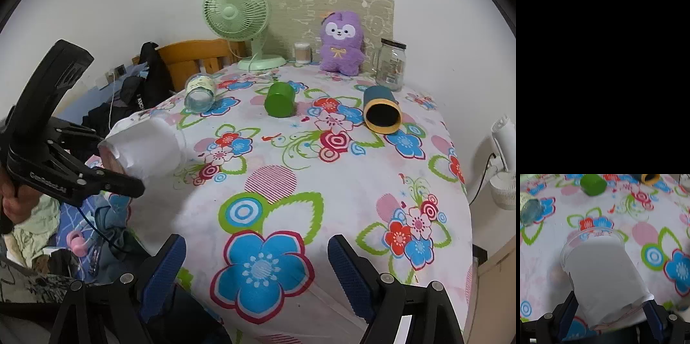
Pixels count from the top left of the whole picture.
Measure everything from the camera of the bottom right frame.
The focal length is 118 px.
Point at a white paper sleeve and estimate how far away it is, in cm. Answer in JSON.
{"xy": [600, 273], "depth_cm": 8.6}
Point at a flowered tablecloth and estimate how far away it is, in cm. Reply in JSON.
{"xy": [646, 220], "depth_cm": 23.6}
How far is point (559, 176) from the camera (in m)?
0.297
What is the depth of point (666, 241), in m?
0.220
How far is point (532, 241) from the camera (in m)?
0.203
